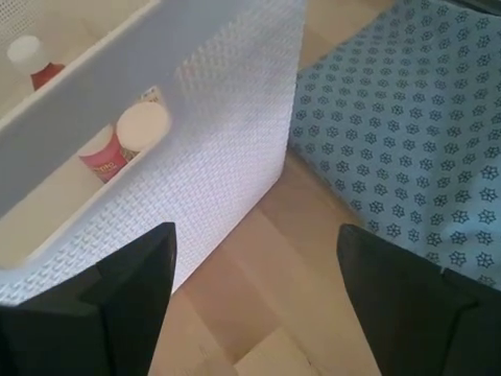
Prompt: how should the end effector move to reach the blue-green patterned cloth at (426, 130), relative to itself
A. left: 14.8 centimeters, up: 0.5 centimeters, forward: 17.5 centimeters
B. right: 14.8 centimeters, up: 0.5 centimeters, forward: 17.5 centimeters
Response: B

